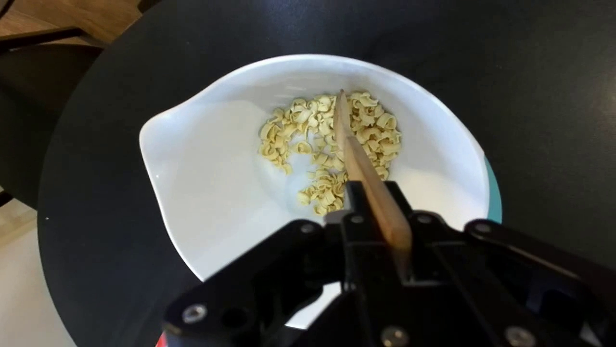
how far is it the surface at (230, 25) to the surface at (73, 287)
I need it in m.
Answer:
About 0.513 m.
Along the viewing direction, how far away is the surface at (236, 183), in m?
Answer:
About 0.402 m from the camera.
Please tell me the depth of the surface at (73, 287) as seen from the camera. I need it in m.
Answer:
About 0.597 m.
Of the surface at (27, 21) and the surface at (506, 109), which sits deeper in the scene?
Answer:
The surface at (27, 21).
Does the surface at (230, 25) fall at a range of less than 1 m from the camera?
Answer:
Yes.
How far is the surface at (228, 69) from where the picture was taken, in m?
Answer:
Around 0.428 m.
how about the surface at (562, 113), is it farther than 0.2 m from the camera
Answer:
Yes.
